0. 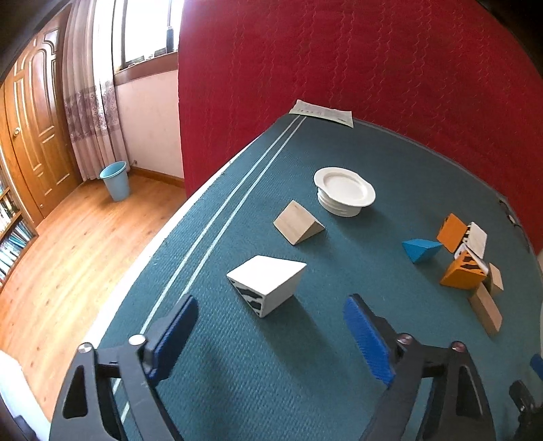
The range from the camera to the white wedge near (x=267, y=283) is 10.9 centimetres.
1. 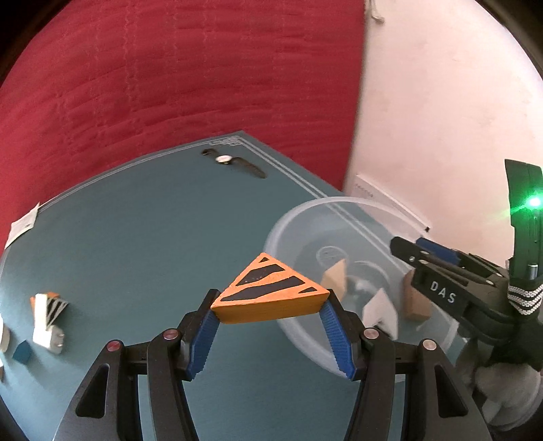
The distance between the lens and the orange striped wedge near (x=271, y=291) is 9.8 centimetres.
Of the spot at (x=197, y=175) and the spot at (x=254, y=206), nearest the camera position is the spot at (x=254, y=206).
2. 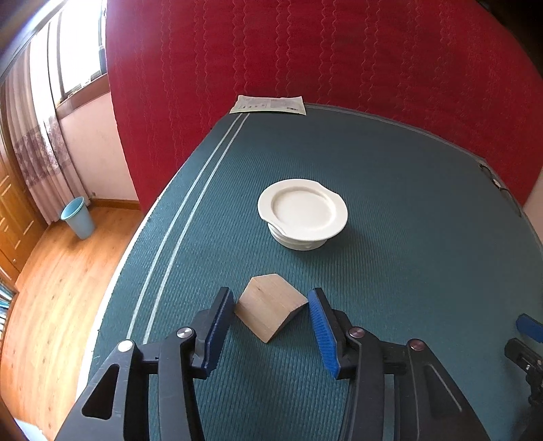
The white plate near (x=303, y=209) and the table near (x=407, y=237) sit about 10.3 centimetres from each other.
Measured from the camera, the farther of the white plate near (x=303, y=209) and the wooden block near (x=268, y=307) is the white plate.
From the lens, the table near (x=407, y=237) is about 16.2 centimetres away.
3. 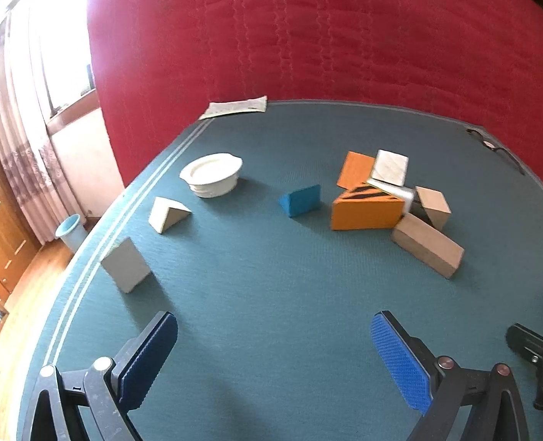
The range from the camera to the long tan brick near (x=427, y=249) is 14.6 centimetres.
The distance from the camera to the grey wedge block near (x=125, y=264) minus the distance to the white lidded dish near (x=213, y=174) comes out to -8.8 centimetres.
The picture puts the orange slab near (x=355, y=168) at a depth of 22.4 centimetres.
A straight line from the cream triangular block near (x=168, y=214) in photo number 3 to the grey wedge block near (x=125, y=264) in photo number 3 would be 6.6 centimetres long.
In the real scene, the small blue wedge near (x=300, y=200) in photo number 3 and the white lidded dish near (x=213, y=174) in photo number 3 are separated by 9.7 centimetres, point to point.
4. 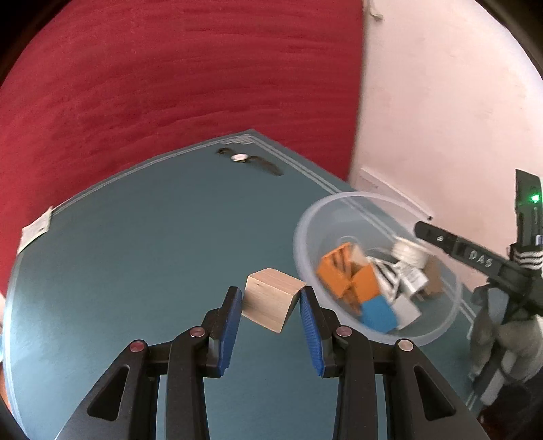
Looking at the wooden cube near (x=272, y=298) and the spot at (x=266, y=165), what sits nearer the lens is the wooden cube near (x=272, y=298).
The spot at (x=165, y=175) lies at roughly 38.0 centimetres from the camera.
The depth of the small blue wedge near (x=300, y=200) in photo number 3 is 19.5 centimetres.
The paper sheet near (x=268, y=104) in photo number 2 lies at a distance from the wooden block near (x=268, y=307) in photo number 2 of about 38.8 centimetres.
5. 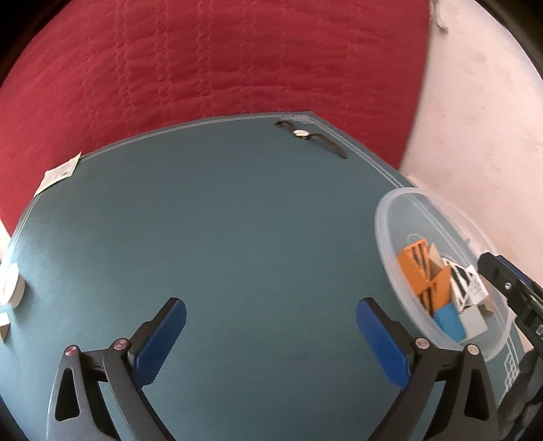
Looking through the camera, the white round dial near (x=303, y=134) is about 36.1 centimetres away.
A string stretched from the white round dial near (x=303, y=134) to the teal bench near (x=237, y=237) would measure 27.3 centimetres.
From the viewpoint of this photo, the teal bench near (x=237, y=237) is 19.5 centimetres away.
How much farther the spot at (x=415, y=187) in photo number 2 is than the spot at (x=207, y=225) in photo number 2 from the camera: 4.9 centimetres.
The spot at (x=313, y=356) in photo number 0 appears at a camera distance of 11.7 centimetres.
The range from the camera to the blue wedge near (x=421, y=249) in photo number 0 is 15.5 centimetres.
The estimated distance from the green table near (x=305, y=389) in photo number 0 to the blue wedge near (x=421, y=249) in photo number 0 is 15.1 centimetres.
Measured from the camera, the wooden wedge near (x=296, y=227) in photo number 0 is 17.1 centimetres away.
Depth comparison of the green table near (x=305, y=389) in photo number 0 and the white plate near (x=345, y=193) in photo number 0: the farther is the white plate.
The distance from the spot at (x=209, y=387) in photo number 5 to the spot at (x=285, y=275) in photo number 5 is 10.6 centimetres.
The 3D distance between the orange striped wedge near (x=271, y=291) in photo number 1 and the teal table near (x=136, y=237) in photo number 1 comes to 23.0 centimetres.
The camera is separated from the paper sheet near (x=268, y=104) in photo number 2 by 35.4 centimetres.
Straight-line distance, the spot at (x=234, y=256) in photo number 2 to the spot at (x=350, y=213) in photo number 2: 10.7 centimetres.
